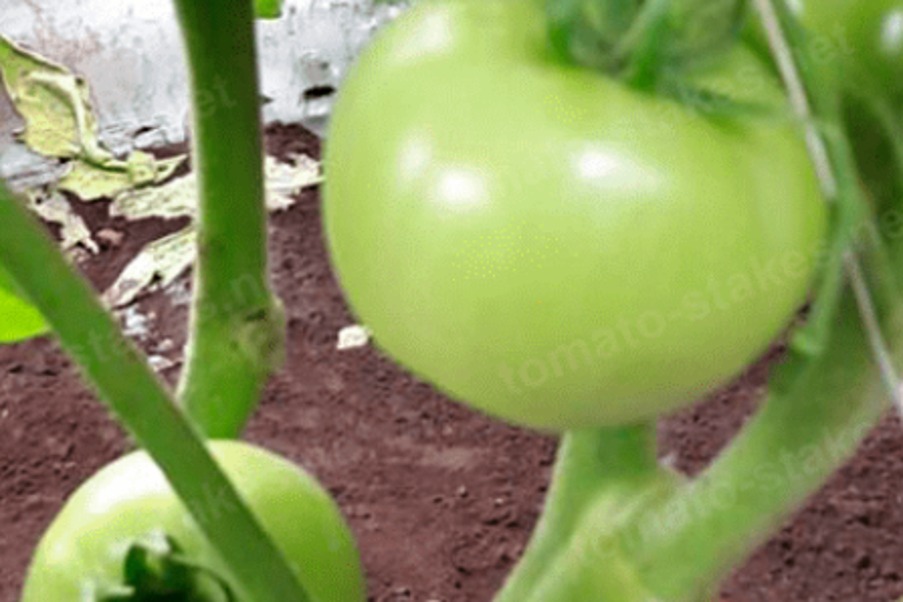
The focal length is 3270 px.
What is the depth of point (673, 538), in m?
0.530
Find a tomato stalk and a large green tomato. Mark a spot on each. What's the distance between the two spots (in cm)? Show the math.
Tomato stalk: pixel (221, 114), depth ≈ 70.2 cm
Large green tomato: pixel (562, 217), depth ≈ 45.4 cm
Difference across the image ≈ 5.7 cm
Depth difference = 70.2 - 45.4 = 24.8 cm
Total distance = √(difference across the image² + depth difference²) = √(5.7² + 24.8²) = 25.4 cm
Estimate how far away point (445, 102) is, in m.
0.468
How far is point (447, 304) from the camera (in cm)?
46.4
